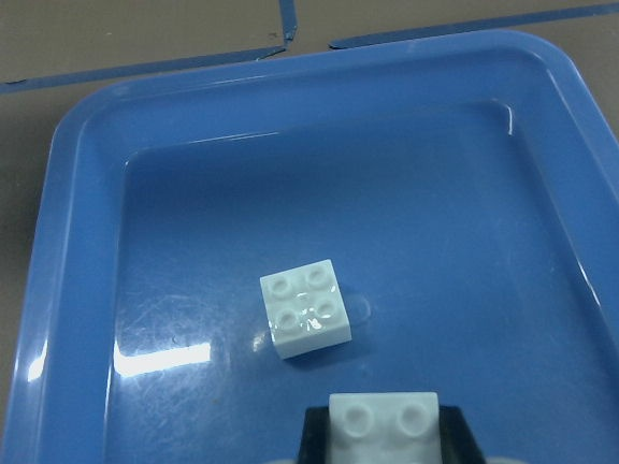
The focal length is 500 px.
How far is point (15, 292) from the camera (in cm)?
24.1
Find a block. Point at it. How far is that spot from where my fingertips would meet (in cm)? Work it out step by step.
Where the fingertips would meet: at (382, 437), depth ≈ 16.0 cm
Block: at (302, 295), depth ≈ 20.9 cm
Forward = object depth - fingertip depth = 20.9 - 16.0 = 4.9 cm
Right of the fingertips ≈ -3.0 cm
Down from the fingertips ≈ -4.2 cm
Straight-line distance = √(forward² + right² + down²) = √(4.9² + (-3.0)² + (-4.2)²) = 7.1 cm
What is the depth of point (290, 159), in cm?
27.2
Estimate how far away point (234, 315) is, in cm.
22.8
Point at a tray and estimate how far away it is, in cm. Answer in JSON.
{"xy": [452, 167], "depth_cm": 26.4}
